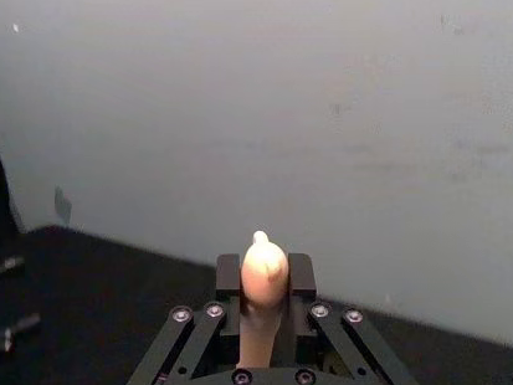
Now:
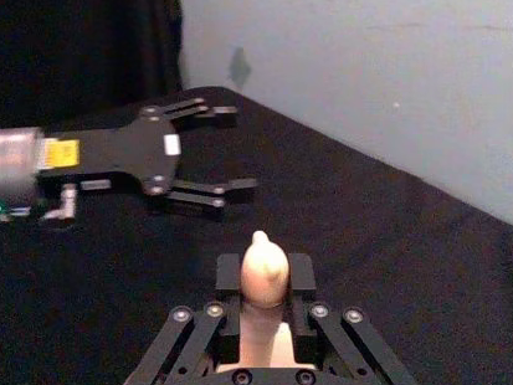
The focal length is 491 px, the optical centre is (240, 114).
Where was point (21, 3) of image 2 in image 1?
out of view
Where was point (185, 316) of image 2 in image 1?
on the gripper
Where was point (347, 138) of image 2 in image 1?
[158, 246]
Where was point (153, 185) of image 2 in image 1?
out of view
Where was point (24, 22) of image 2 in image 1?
out of view
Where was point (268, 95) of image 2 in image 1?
[91, 223]
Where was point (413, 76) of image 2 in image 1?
[184, 186]
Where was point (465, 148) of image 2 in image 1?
[233, 234]
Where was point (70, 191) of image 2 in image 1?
out of view
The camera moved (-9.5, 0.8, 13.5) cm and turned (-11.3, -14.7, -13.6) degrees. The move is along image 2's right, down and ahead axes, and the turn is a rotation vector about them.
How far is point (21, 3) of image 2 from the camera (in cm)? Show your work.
Match in image 1: out of view, so can't triangulate
Estimated depth ~ 88.3 cm
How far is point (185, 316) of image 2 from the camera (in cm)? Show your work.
Match in image 1: it moves with the camera, so can't triangulate
Estimated depth ~ 12.9 cm
